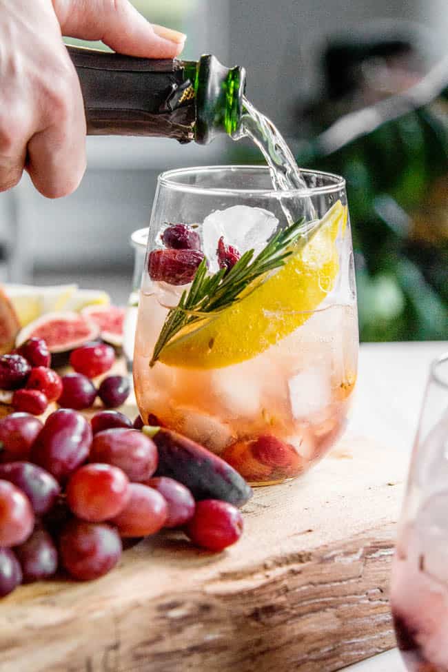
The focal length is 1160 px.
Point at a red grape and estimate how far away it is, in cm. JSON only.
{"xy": [63, 443], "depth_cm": 37.9}
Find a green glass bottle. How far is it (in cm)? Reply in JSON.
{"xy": [158, 96], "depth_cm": 46.9}
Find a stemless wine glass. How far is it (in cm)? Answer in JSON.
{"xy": [249, 318], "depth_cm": 42.1}
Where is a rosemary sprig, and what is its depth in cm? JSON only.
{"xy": [225, 285], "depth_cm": 41.9}
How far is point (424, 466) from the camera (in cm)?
35.2
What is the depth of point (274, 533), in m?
0.412
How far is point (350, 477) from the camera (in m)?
0.465
